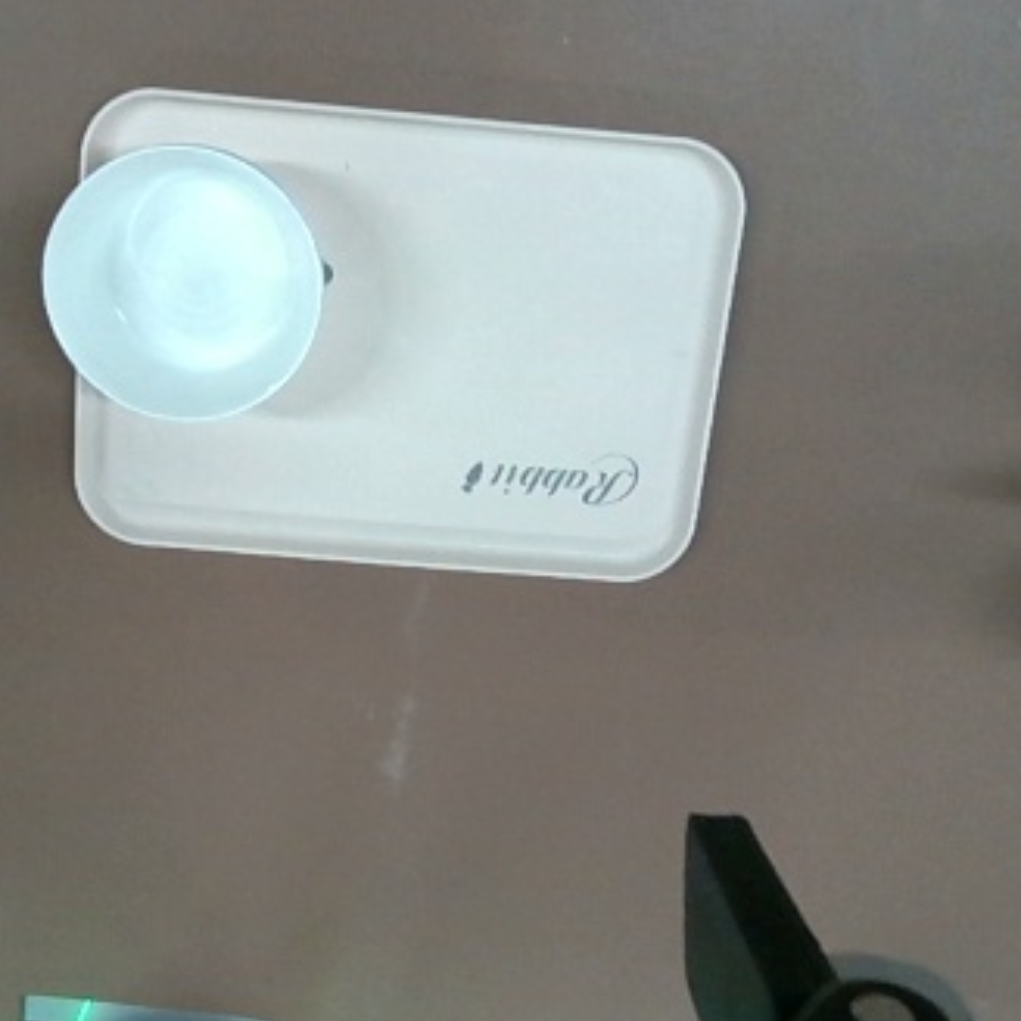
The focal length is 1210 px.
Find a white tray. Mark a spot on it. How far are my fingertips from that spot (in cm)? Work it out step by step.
Where the fingertips would meet: pixel (335, 843), depth ≈ 16.4 cm
White tray: pixel (496, 406), depth ≈ 58.9 cm
Forward = object depth − fingertip depth = 58.9 − 16.4 = 42.5 cm
Right of the fingertips ≈ 5.2 cm
Down from the fingertips ≈ -5.3 cm
Total distance = √(forward² + right² + down²) = √(42.5² + 5.2² + (-5.3)²) = 43.1 cm
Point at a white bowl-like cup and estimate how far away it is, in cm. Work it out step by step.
Position in the image: (185, 272)
Edges: (45, 283), (322, 283)
Size in the image = 322 − 45 = 277 px
True size ≈ 11.8 cm
Depth = focal length × true size / size in the image = 1210 × 11.8 / 277 = 51.5 cm
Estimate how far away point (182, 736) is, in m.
0.634
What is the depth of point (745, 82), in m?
0.553
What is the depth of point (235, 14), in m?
0.541
